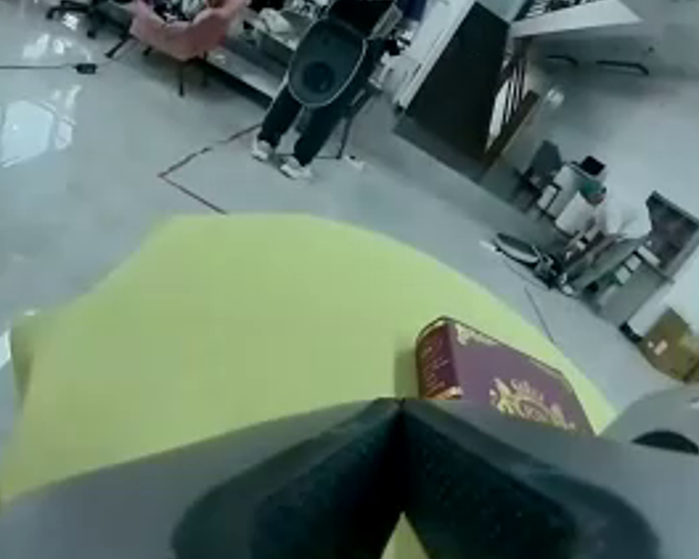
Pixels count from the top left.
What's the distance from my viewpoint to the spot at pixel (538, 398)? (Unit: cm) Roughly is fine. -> 32 centimeters, roughly.
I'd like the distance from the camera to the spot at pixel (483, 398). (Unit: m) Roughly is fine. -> Estimated at 0.28 meters.
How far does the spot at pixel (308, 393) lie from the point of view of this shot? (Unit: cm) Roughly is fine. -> 27 centimeters from the camera.
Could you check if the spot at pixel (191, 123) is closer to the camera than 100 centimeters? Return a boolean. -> False
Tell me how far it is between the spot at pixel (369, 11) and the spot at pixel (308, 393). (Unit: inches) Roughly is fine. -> That's roughly 80 inches.
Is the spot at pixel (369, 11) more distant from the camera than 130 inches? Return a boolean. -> False
